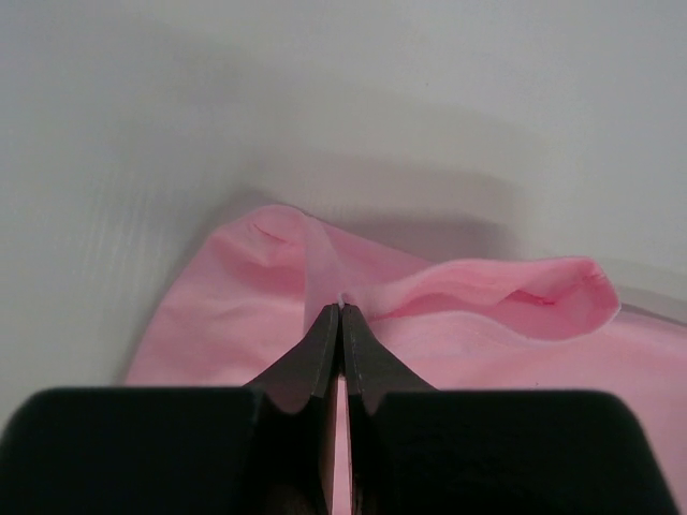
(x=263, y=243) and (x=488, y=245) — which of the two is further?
(x=488, y=245)

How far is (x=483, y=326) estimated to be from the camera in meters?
0.234

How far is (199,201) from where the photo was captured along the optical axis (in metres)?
0.217

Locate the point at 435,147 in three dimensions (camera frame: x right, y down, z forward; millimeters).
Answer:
(50, -66, 238)

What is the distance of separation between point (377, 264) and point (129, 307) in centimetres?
13.2

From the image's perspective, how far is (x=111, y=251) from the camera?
21.2 centimetres

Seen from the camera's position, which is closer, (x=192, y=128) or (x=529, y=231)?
(x=192, y=128)

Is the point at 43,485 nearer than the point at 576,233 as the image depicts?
Yes

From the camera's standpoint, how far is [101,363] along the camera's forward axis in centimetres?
21.8

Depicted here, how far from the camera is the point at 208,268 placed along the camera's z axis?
0.719ft

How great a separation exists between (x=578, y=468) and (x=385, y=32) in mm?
239

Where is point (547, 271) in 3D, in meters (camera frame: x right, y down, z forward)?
(0.112, 0.004, 0.233)

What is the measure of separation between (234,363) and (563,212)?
0.216 meters

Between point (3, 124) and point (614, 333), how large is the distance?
1.170 feet

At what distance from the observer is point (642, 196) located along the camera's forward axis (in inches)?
10.62

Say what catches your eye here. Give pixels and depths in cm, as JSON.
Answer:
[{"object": "pink t-shirt", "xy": [237, 311], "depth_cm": 22.5}]

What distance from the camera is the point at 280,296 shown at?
226 millimetres

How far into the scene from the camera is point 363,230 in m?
0.235
